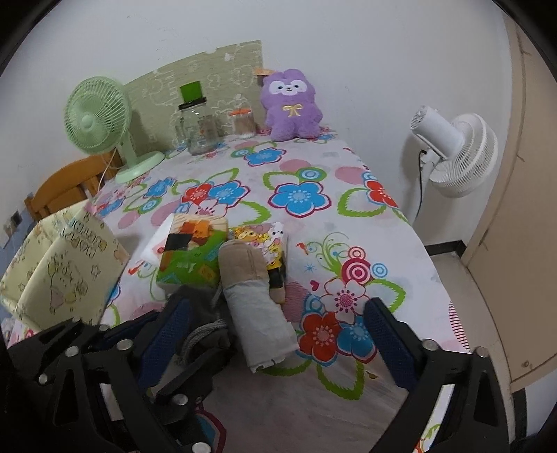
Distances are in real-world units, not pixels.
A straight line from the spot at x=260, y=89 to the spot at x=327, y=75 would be 194 mm long.
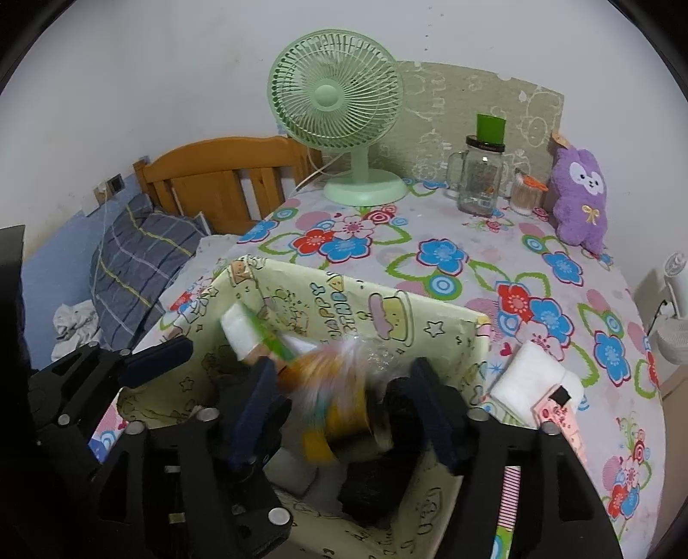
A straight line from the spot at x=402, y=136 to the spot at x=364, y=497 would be 618 mm long.
